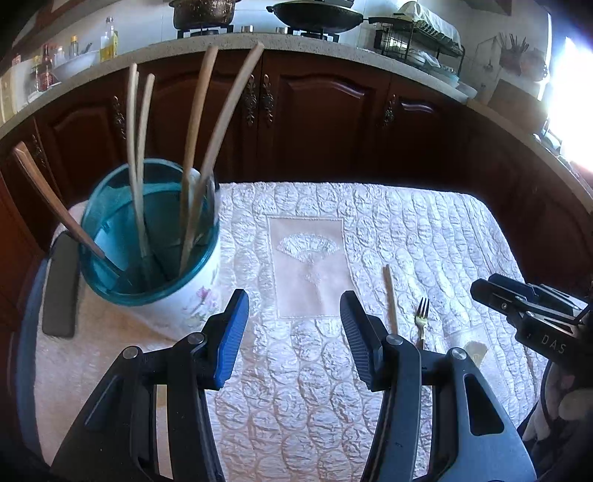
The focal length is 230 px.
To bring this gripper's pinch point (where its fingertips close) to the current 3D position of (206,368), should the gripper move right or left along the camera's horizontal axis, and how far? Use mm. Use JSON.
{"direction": "left", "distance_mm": 29}

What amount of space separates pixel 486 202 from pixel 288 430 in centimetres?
93.4

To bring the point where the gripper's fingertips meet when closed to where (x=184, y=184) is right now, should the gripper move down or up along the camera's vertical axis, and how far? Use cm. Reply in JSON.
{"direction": "up", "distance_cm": 7.8}

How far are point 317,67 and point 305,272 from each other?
56.5cm

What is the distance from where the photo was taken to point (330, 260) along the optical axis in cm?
28.7

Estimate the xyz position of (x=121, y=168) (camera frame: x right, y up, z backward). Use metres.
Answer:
(-0.149, 0.064, -0.149)

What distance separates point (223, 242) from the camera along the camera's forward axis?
27.5cm

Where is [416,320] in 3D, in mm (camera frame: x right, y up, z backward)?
(153, -97, -243)

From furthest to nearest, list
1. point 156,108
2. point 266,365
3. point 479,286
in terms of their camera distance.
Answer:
1. point 156,108
2. point 266,365
3. point 479,286

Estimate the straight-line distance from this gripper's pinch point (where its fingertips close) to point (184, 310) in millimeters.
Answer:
81

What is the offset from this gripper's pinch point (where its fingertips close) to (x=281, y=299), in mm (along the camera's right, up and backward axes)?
(-13, -28, -115)

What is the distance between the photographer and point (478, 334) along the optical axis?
0.223m

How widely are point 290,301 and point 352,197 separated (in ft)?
0.557

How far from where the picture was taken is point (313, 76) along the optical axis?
0.512 metres

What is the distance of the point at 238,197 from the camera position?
0.284 meters

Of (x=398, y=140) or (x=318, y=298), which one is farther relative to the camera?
(x=398, y=140)

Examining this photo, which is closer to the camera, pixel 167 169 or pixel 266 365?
pixel 167 169

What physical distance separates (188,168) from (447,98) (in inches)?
36.74

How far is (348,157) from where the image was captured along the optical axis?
74.2 centimetres

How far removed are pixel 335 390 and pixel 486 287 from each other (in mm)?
164

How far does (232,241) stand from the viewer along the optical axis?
27.8 cm

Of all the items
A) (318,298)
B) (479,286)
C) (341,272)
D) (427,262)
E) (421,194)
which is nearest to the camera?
(479,286)

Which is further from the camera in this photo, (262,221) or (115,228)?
(262,221)

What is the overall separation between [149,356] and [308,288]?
20.6 centimetres

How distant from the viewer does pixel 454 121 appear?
666 millimetres

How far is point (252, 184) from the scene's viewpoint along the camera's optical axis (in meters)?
0.296

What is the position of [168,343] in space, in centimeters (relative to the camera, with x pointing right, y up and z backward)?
(-12.9, -10.5, -19.5)
